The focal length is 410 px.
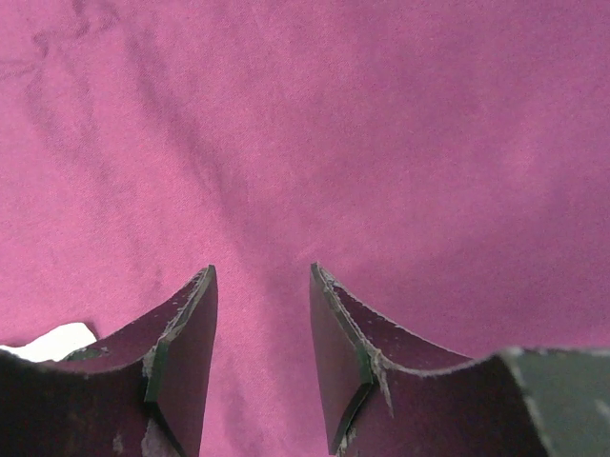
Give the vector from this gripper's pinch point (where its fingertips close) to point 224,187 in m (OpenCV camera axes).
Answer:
(-0.023, -0.037, 0.046)

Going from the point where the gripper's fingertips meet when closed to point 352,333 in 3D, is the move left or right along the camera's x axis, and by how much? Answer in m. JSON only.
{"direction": "right", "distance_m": 0.025}

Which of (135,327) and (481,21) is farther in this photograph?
(481,21)

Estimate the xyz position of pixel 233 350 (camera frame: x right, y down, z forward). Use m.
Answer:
(-0.037, 0.063, 0.209)

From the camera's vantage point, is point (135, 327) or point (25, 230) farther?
point (25, 230)

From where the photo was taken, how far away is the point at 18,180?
19.7 centimetres

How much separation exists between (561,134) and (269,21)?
136 millimetres

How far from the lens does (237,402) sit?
213mm

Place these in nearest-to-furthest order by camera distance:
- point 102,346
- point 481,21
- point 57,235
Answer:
point 102,346, point 481,21, point 57,235

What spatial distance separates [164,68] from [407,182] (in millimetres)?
124

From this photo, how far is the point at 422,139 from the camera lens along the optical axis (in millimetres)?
189

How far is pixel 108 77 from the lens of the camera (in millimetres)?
188

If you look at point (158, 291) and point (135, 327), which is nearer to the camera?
point (135, 327)

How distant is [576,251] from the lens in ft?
0.639

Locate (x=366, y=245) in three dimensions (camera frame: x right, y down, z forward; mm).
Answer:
(28, 8, 197)

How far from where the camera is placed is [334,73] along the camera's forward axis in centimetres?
18.5

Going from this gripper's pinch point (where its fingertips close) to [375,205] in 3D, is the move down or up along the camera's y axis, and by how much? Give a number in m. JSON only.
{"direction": "up", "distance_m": 0.028}

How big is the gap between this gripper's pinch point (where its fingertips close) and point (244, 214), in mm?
56

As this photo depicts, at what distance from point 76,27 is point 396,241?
181mm

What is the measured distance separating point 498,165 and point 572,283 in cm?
6.4

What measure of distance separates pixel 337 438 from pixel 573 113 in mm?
171

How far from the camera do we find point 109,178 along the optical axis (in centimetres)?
19.6

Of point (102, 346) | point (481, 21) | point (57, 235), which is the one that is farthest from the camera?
point (57, 235)

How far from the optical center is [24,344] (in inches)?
8.35

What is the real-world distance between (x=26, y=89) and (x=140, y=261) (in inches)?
4.00

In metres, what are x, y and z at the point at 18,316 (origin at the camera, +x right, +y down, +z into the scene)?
(-0.156, 0.048, 0.210)

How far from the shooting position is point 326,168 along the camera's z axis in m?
0.192
